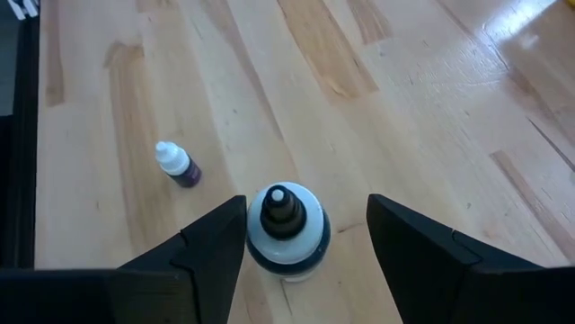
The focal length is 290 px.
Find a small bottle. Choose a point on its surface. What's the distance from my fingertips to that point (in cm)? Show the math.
Where the fingertips would meet: pixel (315, 211), depth: about 10.9 cm
Small bottle: pixel (178, 166), depth: about 18.1 cm
Ahead = object depth - fingertip depth = 18.1 - 10.9 = 7.2 cm
Right of the fingertips: about -7.8 cm
Down from the fingertips: about -1.6 cm
Total distance = sqrt(ahead^2 + right^2 + down^2) = sqrt(7.2^2 + (-7.8)^2 + (-1.6)^2) = 10.7 cm
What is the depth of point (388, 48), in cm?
25.0
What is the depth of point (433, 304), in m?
0.068
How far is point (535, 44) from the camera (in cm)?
24.2
